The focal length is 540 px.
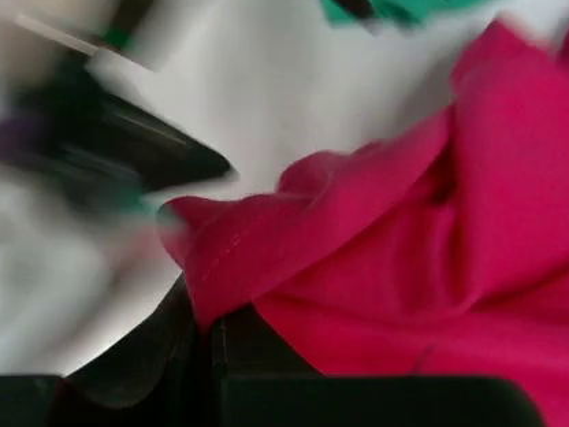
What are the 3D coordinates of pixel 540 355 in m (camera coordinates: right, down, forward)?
(0.109, 0.061, 0.242)

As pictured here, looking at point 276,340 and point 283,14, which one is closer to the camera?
point 276,340

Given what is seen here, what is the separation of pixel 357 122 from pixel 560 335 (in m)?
0.148

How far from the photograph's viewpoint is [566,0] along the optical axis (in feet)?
1.031

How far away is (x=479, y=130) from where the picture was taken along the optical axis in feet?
0.813

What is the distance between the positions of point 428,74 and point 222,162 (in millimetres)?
141

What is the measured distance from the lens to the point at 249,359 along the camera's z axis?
0.084 meters

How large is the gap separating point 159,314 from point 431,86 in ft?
0.829

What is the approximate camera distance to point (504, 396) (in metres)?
0.035

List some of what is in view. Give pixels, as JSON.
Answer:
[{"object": "t-shirt", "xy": [449, 260]}]

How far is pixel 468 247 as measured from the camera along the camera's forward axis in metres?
0.234

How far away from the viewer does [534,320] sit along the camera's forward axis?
253mm

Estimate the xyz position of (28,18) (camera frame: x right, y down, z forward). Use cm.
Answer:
(-6.7, -5.1, 13.4)

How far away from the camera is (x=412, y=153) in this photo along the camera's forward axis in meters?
0.229

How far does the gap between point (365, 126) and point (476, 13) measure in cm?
9.1

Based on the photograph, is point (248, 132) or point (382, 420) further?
point (248, 132)

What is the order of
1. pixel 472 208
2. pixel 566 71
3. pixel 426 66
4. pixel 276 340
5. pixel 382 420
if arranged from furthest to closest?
1. pixel 426 66
2. pixel 566 71
3. pixel 472 208
4. pixel 276 340
5. pixel 382 420

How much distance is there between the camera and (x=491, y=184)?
245 mm
